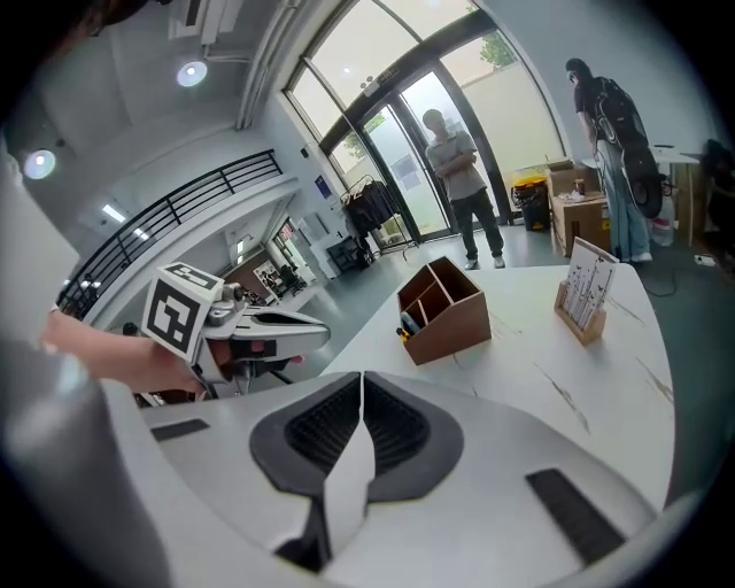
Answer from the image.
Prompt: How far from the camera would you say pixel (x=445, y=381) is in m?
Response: Approximately 0.28 m.

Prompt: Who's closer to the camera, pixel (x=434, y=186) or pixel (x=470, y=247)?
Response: Pixel (x=470, y=247).

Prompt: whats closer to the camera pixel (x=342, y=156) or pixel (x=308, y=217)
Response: Pixel (x=342, y=156).

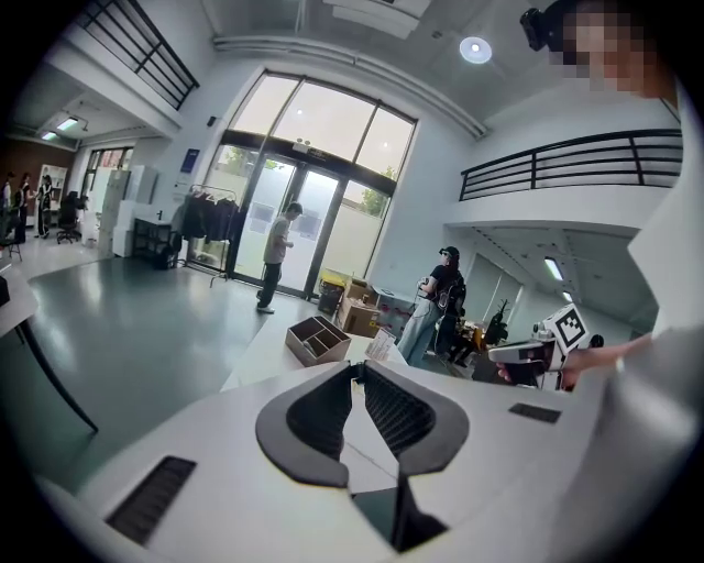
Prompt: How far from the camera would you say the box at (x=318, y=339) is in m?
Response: Approximately 0.62 m.

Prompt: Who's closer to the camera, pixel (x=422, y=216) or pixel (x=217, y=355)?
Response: Pixel (x=217, y=355).

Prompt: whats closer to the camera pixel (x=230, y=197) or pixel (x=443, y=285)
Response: Pixel (x=443, y=285).

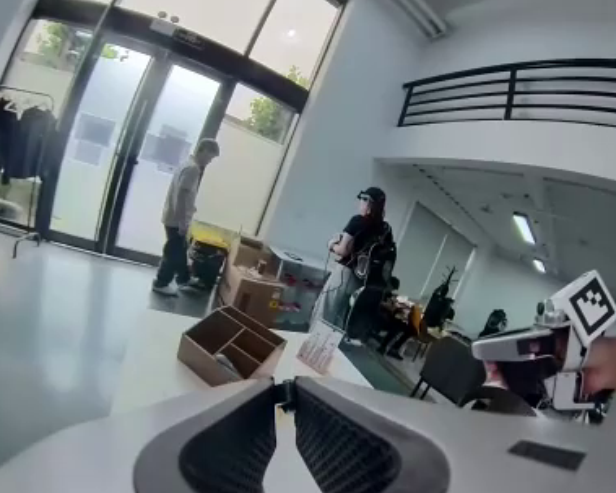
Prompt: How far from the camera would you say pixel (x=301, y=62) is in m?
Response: Approximately 2.86 m.

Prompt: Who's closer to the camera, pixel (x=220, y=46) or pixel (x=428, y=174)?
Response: Pixel (x=220, y=46).

